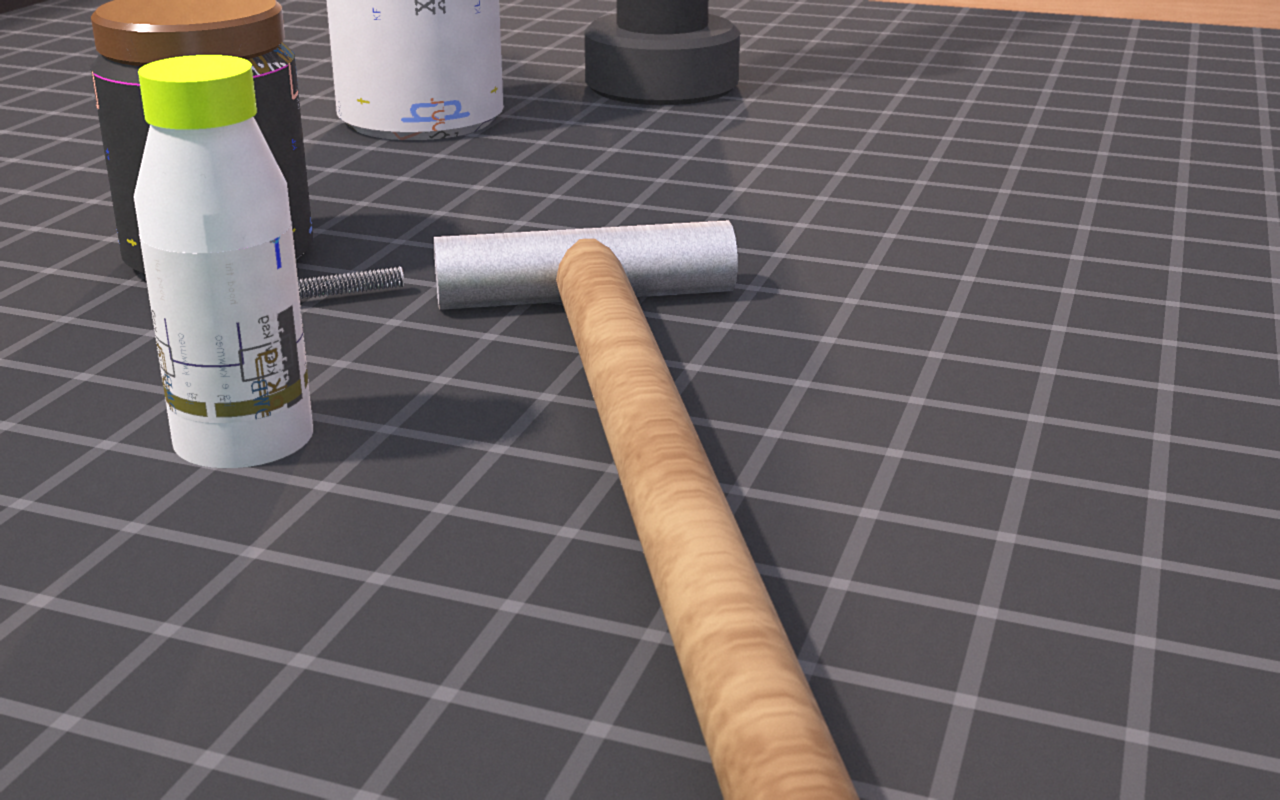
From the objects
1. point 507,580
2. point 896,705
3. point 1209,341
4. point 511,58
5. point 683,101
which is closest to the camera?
point 896,705

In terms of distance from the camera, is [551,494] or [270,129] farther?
[270,129]

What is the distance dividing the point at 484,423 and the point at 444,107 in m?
0.31

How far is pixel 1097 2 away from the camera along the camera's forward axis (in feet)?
11.26

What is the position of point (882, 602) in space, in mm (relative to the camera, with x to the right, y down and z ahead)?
(62, 51, 377)

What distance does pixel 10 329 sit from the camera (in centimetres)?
53.1

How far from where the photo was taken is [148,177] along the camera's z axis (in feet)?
1.34

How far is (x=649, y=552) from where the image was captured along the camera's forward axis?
0.37 meters

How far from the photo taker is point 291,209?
1.869 ft

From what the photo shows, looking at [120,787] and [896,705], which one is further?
[896,705]

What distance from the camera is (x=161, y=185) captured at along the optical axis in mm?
405

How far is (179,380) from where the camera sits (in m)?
0.43

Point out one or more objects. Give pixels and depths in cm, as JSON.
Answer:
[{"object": "hammer", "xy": [670, 483], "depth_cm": 38.1}]

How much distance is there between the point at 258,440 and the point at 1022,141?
1.490 ft

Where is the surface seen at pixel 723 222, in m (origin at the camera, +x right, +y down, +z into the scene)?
(0.031, -0.066, 0.555)

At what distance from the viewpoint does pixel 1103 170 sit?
2.299 ft

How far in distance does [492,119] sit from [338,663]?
458 mm

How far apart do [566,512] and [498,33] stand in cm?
40.3
